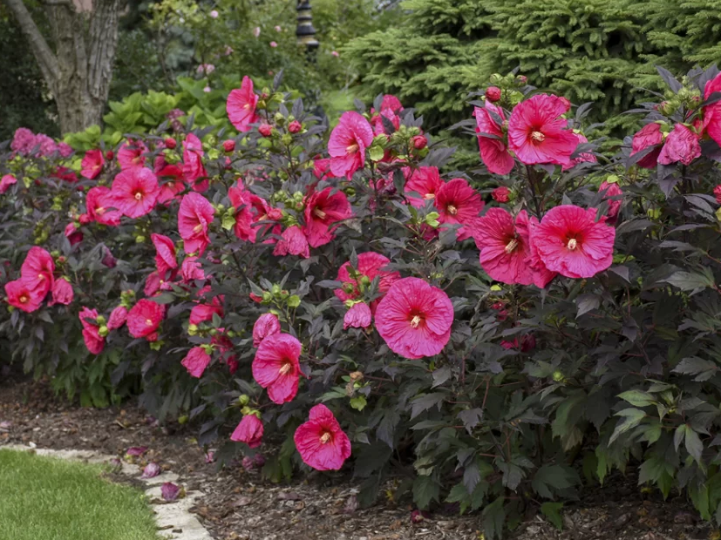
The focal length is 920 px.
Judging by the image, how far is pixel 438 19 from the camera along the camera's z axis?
15.9ft

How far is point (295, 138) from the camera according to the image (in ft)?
11.0

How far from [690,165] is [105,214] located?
259cm

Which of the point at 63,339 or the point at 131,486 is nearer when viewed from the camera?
the point at 131,486

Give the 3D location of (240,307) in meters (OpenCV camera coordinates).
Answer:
(-0.46, 0.14, 3.52)

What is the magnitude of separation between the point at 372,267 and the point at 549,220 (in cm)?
82

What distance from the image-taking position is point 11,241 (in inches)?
178

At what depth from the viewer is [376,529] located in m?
2.98

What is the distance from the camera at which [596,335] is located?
2.60 m

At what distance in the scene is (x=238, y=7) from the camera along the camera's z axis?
12.8 m

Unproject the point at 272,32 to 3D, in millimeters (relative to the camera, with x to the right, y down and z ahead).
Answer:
(-1088, -2935, 11296)

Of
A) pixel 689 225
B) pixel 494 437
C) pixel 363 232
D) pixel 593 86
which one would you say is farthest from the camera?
pixel 593 86

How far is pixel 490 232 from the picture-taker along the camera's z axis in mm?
2465

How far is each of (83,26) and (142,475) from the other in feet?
14.7

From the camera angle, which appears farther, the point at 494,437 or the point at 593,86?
the point at 593,86

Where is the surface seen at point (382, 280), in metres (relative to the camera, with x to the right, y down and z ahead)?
(0.07, 0.03, 2.83)

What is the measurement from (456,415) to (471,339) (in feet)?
0.81

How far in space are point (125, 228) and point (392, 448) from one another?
207 centimetres

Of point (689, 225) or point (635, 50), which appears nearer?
point (689, 225)

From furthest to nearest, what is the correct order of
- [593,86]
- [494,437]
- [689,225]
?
[593,86] → [494,437] → [689,225]

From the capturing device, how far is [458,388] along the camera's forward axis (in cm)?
266

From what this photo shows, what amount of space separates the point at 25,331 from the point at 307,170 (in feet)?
6.68

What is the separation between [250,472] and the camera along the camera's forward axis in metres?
3.64
